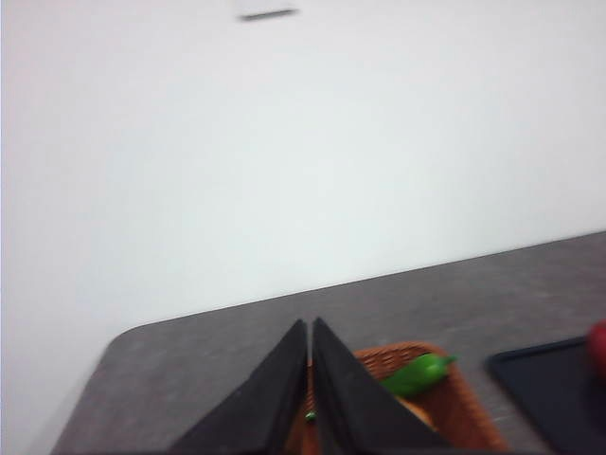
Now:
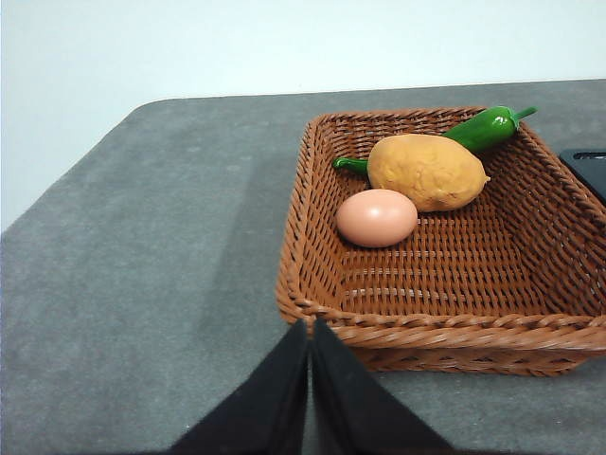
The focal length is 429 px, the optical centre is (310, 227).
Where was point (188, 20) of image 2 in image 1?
[154, 261]
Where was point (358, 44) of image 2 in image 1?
[304, 256]
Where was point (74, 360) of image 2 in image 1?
out of view
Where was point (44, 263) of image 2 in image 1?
out of view
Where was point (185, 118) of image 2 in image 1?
[157, 352]
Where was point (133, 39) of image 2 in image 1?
[104, 283]
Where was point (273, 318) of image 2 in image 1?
out of view
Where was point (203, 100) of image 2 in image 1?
[171, 322]
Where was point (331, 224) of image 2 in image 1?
out of view
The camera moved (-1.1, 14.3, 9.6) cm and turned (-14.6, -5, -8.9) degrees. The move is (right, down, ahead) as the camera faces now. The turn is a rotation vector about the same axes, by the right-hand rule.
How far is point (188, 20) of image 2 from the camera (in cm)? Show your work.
Same point in image 1: (154, 261)
Lens distortion: small
Corrected for the turn = (154, 261) rotated by (14.6, 5, 8.9) degrees = (198, 130)
Parallax in y = 130 - 20 = 110 px
Pixels from centre = 130 - 227 = -97 px
Depth = (focal length * move down - pixels from centre * move ahead) / parallax = (429 * 14.3 - (-97) * 9.6) / 110 = (6134.7 - (-931.2)) / 110 = 7065.9 / 110 = 64.2 cm
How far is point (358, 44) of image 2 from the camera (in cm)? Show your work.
Same point in image 1: (304, 256)
Lens distortion: small
Corrected for the turn = (304, 256) rotated by (14.6, 5, 8.9) degrees = (346, 148)
Parallax in y = 148 - 44 = 104 px
Pixels from centre = 148 - 227 = -79 px
Depth = (focal length * move down - pixels from centre * move ahead) / parallax = (429 * 14.3 - (-79) * 9.6) / 104 = (6134.7 - (-758.4)) / 104 = 6893.1 / 104 = 66.3 cm
